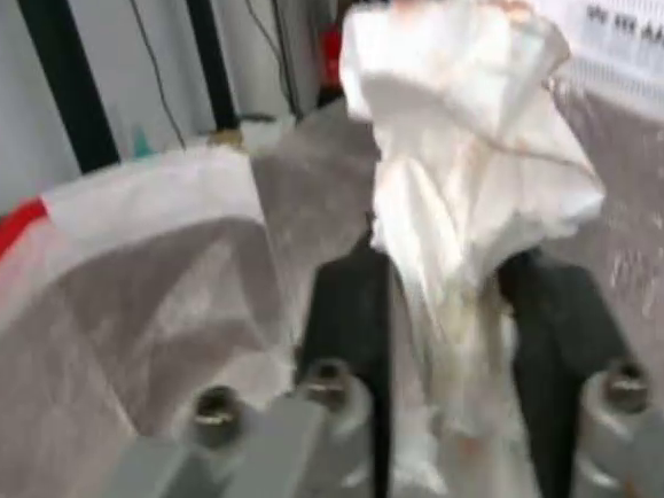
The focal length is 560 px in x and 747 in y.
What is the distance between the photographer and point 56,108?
2.931 ft

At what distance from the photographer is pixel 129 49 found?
110.4 cm

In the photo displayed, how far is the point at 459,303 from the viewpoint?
105 millimetres

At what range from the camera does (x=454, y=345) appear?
0.11 metres

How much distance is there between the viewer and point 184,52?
1.31 meters

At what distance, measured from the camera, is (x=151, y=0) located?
1.19m

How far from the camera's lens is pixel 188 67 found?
52.64 inches
